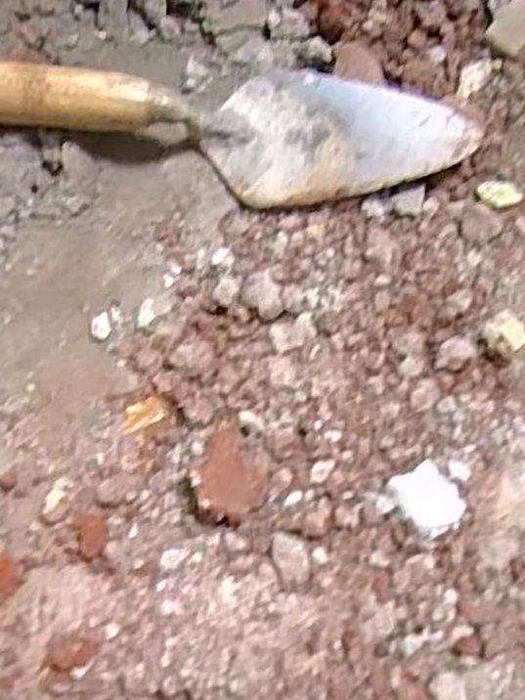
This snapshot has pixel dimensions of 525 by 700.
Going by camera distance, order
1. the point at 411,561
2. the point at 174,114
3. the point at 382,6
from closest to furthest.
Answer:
the point at 411,561 → the point at 174,114 → the point at 382,6

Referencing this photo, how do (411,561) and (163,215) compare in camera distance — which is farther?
(163,215)

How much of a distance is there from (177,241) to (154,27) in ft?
0.490

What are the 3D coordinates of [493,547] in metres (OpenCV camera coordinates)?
(0.117, 0.099, 0.395)

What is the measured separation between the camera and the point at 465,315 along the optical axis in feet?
1.430

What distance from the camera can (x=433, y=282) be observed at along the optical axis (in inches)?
17.52

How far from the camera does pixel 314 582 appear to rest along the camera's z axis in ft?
1.293

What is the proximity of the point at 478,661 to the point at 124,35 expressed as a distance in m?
0.417

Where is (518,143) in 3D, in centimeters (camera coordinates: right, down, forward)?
(16.3, -13.2, 47.4)

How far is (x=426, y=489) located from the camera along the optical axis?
0.401 m

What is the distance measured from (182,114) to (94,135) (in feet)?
0.179

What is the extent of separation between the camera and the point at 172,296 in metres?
0.450

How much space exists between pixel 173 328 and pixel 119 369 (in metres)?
0.037

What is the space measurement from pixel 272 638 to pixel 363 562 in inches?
2.22

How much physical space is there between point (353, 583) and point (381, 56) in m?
0.322

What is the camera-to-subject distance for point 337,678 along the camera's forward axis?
379 mm

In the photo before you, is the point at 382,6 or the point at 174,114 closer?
the point at 174,114

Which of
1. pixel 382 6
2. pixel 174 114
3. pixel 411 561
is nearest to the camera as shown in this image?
pixel 411 561

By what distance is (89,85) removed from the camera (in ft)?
1.394

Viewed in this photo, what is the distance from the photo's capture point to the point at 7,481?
422 millimetres

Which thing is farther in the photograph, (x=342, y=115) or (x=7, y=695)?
(x=342, y=115)

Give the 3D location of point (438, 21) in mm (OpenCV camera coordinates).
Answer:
(117, -219, 491)

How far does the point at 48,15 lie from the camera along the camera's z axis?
19.31 inches
